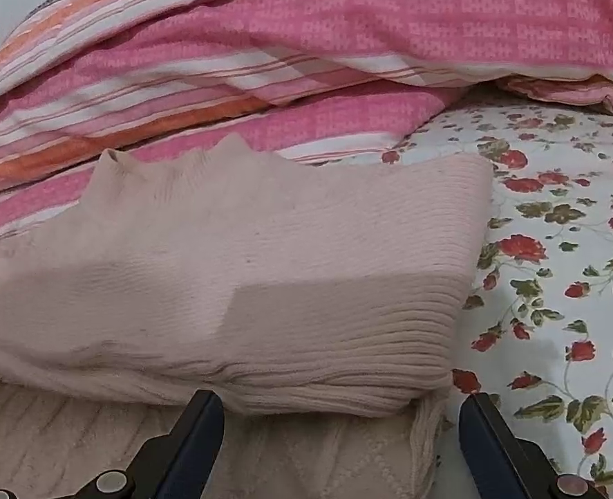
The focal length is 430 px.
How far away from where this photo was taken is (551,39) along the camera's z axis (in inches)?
9.90

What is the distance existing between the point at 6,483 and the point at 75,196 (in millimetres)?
302

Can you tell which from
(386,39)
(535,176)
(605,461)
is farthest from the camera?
(386,39)

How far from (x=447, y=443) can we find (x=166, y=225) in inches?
7.67

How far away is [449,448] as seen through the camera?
10.4cm

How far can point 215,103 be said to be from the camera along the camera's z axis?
355 millimetres

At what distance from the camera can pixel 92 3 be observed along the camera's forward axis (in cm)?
33.9

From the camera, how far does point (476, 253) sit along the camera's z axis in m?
0.148

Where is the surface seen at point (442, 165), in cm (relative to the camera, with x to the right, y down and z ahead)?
(6.2, -4.0, 18.7)

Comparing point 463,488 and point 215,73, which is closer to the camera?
point 463,488

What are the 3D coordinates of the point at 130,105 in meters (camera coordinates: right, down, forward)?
(-0.166, -0.137, 0.361)

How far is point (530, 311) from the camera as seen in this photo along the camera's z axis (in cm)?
13.9

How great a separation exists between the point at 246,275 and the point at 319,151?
162 mm

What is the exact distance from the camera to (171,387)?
0.440 ft

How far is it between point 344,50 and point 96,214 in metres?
0.222

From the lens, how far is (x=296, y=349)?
0.414 ft

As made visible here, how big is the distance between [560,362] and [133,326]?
0.155m

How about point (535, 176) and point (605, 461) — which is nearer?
point (605, 461)

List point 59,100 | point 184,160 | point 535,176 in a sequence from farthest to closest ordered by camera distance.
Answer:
point 59,100
point 184,160
point 535,176

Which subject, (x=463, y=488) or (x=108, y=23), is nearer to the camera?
(x=463, y=488)

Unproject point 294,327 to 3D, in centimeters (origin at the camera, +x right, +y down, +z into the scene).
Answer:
(-0.4, 2.5, 13.4)

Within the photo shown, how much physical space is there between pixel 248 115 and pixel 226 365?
28.3 centimetres

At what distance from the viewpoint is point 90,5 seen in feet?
1.115
